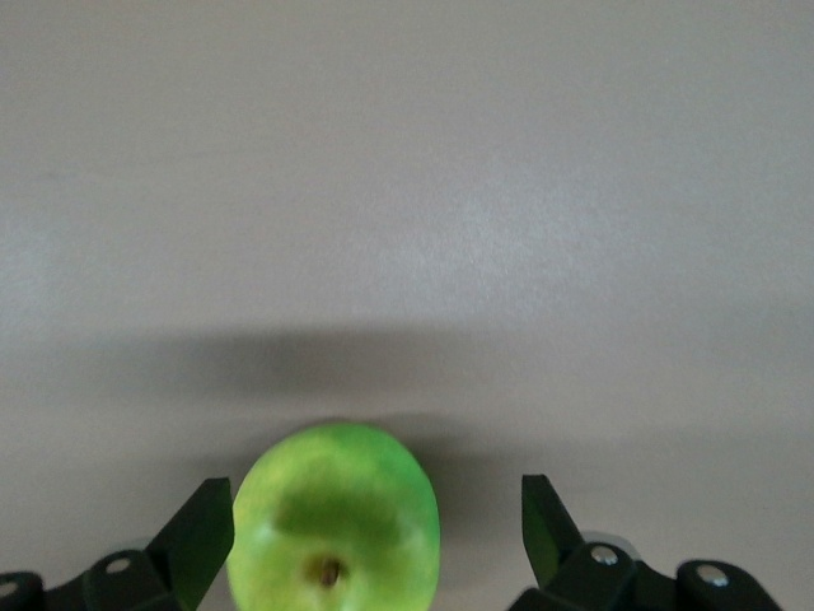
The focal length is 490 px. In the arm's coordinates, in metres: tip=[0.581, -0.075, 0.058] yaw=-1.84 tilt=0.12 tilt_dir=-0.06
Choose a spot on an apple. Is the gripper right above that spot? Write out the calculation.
Apple: at (337, 528)
Going straight down, the gripper lands at: (378, 482)
Offset right in the picture: about -0.013 m
Offset up in the picture: about -0.013 m
Picture right, in the arm's axes = (cos(yaw), sin(yaw)) = (cos(-1.84), sin(-1.84)) = (-0.266, -0.964)
Picture up, in the arm's axes = (-sin(yaw), cos(yaw)) = (0.964, -0.266)
Move = offset right * picture right + offset up * picture up = -0.013 * (-0.266, -0.964) + (-0.013) * (0.964, -0.266) = (-0.009, 0.016) m
Target = tip + move = (0.581, -0.075) + (-0.009, 0.016) = (0.572, -0.059) m
Length of the move = sqrt((-0.009)^2 + 0.016^2) = 0.018 m
Lined up (within 0.02 m)? 0.018 < 0.02, so yes
